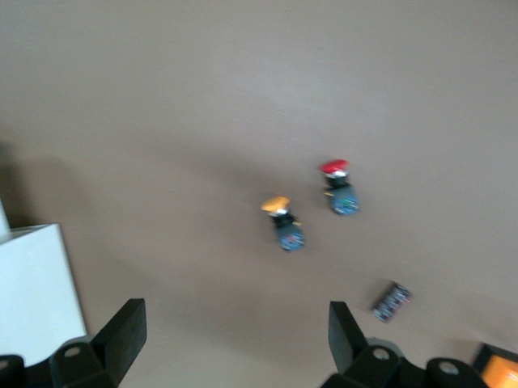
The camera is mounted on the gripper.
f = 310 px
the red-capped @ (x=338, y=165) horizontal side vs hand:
right
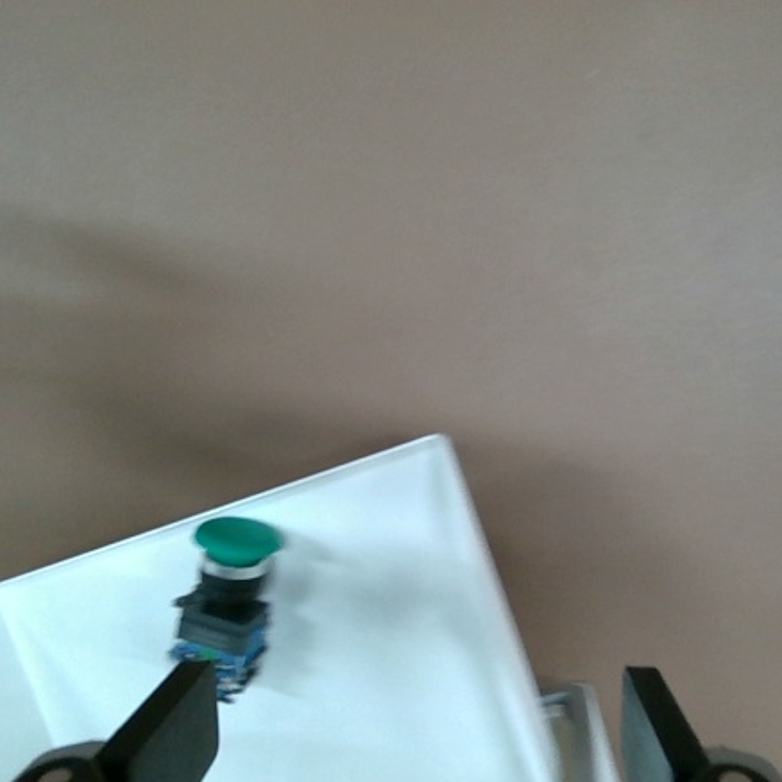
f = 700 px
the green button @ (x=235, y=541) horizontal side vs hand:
left
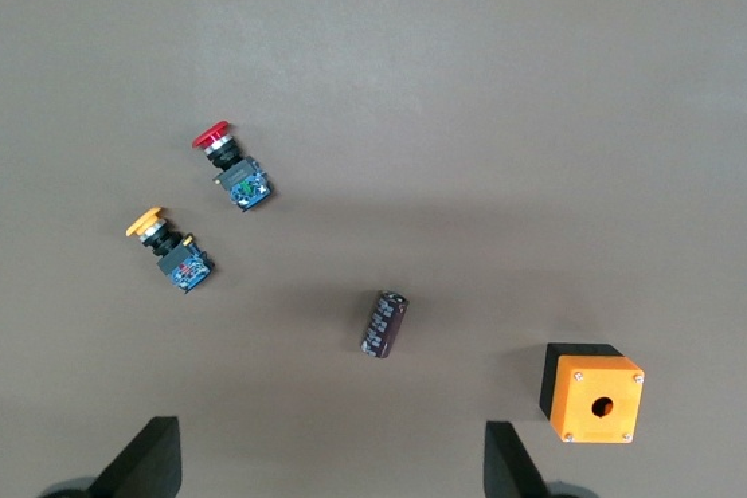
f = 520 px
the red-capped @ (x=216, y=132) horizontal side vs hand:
left
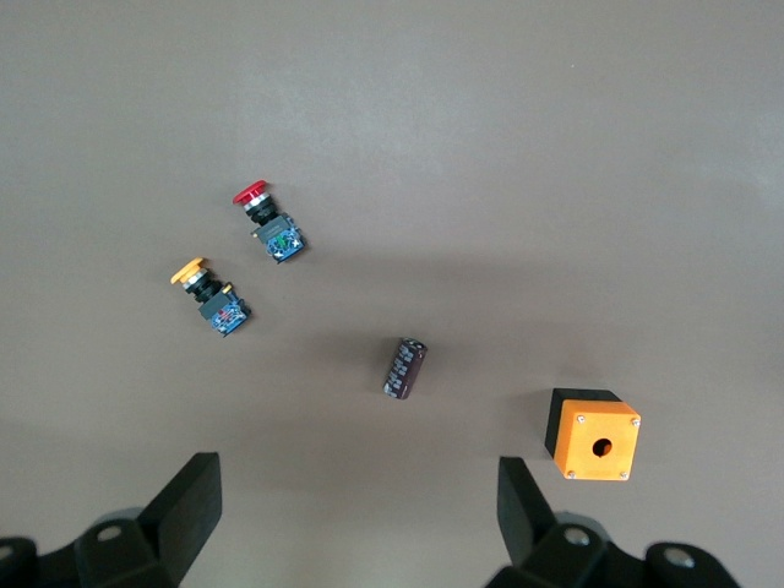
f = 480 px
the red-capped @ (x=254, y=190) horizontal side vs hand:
left
